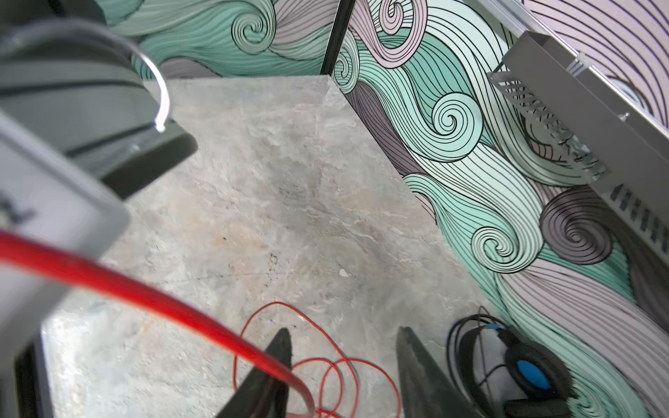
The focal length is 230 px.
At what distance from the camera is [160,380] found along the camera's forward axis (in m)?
0.308

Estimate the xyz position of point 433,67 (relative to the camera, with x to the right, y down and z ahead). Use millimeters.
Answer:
(213, -308, 561)

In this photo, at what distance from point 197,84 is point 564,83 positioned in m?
0.698

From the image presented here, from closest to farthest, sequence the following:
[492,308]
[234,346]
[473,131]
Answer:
[234,346], [473,131], [492,308]

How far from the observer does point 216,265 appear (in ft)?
1.301

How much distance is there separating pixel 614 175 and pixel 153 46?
842mm

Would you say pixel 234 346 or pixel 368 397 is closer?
pixel 234 346

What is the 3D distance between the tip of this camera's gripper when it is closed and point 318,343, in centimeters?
34.9

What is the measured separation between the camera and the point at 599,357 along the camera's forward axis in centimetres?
46.1

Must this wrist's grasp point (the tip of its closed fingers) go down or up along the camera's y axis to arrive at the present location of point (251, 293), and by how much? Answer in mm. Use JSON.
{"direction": "down", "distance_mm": 88}

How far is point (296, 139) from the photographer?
1.987 feet

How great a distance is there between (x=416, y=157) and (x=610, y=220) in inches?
15.38

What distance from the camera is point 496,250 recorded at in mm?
562

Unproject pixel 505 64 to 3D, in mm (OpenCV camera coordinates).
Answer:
(224, -184, 329)

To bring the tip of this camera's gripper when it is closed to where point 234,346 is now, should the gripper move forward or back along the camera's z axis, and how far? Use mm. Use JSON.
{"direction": "back", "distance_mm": 34}

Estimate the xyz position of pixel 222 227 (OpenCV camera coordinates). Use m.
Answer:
(-0.222, 0.038, 0.431)

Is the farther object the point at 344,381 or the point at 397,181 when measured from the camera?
the point at 397,181

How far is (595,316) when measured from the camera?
45.1 centimetres

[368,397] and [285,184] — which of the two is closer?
[368,397]

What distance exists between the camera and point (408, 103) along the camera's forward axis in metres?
0.636

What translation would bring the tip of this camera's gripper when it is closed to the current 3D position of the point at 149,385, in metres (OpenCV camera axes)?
(-0.249, 0.166, 0.208)

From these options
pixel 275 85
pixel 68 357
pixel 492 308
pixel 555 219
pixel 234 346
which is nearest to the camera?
pixel 234 346

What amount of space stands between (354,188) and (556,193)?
406 millimetres

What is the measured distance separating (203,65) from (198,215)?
42.2cm

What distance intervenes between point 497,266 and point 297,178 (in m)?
0.517

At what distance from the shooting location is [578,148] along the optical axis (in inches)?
11.42

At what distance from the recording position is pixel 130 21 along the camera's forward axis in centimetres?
48.1
